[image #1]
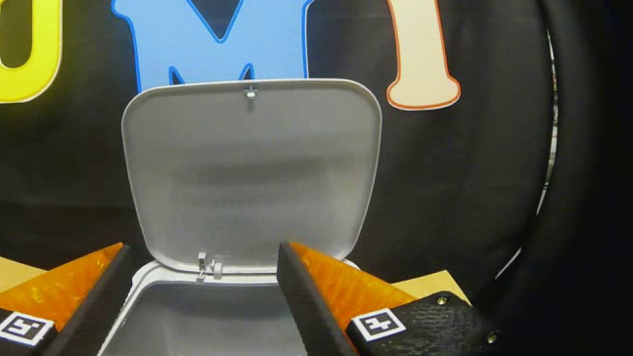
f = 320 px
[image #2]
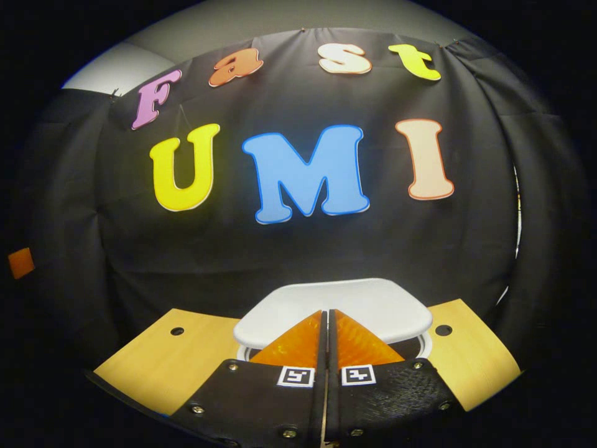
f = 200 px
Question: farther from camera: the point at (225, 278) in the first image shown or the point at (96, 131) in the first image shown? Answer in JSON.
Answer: {"result": "point at (96, 131) in the first image shown"}

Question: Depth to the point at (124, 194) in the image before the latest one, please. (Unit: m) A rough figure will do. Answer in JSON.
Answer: {"result_m": 0.46}

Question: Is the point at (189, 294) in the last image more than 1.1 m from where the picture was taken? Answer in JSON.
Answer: {"result": false}

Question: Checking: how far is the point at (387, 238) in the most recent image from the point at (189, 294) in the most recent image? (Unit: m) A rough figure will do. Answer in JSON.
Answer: {"result_m": 0.70}

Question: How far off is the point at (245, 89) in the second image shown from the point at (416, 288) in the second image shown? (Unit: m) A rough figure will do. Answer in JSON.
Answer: {"result_m": 0.93}

